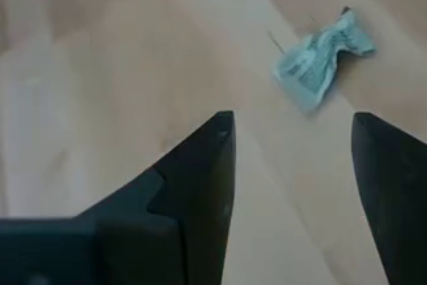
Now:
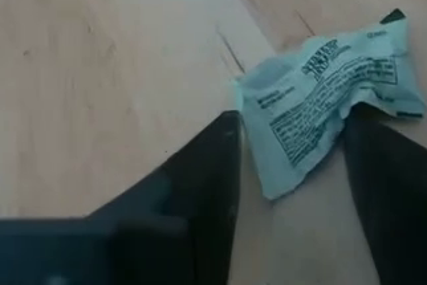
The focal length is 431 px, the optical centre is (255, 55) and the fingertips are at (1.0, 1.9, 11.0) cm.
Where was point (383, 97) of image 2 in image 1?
[348, 49]
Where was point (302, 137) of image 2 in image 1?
[315, 79]
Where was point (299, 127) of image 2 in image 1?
[312, 76]
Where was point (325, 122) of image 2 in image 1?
[325, 68]
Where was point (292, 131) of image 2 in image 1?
[309, 79]
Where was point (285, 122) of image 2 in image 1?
[305, 77]
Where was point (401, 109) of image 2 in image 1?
[362, 50]
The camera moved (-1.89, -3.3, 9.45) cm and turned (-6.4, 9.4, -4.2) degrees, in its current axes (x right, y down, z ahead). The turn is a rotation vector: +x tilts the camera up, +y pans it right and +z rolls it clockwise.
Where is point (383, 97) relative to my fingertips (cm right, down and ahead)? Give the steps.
Same point in image 1: (348, 49)
Lens distortion: small
Without the rotation = (348, 49) rotated by (6.4, -9.4, 4.2) degrees = (278, 5)
Disparity in x = 278 - 383 = -105 px
Pixels from centre = 278 - 255 = 23 px
Depth = (focal length × move right - pixels from centre × move ahead) / disparity = (431 × (-1.89) - 23 × 9.45) / (-105) = (-814.59 - 217.35) / (-105) = -1031.94 / (-105) = 9.8 cm
Right of the camera = (x - centre x) × depth / focal length = (383 - 255) × 9.8 / 431 = 2.9 cm
Down from the camera = (y - centre y) × depth / focal length = (97 - 55) × 9.8 / 431 = 1.0 cm
Offset = (right, down, depth) - fingertips = (2.9, 1.0, 9.8) - (1.0, 1.9, 11.0) = (1.9, -0.9, -1.2) cm
Would the fingertips close on that exact spot? maybe
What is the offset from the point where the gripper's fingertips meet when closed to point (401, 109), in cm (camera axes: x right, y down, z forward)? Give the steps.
Same point in image 1: (362, 50)
Lens distortion: small
Without the rotation = (362, 50) rotated by (6.4, -9.4, 4.2) degrees = (292, 7)
Disparity in x = 292 - 401 = -109 px
Pixels from centre = 292 - 255 = 37 px
Depth = (focal length × move right - pixels from centre × move ahead) / disparity = (431 × (-1.89) - 37 × 9.45) / (-109) = (-814.59 - 349.65) / (-109) = -1164.24 / (-109) = 10.7 cm
Right of the camera = (x - centre x) × depth / focal length = (401 - 255) × 10.7 / 431 = 3.6 cm
Down from the camera = (y - centre y) × depth / focal length = (109 - 55) × 10.7 / 431 = 1.3 cm
Offset = (right, down, depth) - fingertips = (3.6, 1.3, 10.7) - (1.0, 1.9, 11.0) = (2.6, -0.6, -0.3) cm
Would the fingertips close on that exact spot? maybe
